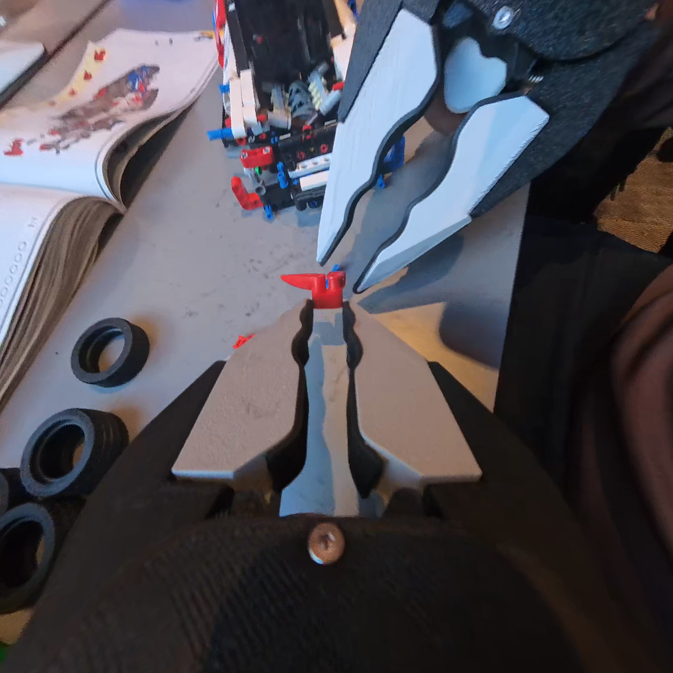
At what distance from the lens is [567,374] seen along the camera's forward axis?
0.221m

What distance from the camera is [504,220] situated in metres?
0.186

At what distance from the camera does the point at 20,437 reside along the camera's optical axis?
182mm

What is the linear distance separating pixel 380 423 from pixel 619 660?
4.8 cm

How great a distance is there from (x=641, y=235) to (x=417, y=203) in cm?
113.5

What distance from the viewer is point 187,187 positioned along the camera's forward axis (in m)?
0.245

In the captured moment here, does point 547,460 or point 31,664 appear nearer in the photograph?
point 31,664

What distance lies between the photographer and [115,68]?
0.341 metres

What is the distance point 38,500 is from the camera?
14.6 cm

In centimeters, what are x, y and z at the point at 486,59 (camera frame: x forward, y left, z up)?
(12.2, -6.0, 11.2)

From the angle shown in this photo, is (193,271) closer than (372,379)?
No

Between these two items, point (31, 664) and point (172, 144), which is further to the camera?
point (172, 144)

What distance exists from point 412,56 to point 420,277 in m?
0.099

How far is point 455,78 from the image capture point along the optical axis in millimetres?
132

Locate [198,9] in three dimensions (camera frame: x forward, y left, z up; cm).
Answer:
(36.8, 17.3, 41.0)

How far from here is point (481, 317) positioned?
166 millimetres

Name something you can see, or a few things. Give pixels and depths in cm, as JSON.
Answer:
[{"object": "half-built model", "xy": [281, 88], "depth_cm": 21.6}]

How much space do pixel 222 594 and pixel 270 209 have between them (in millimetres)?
213
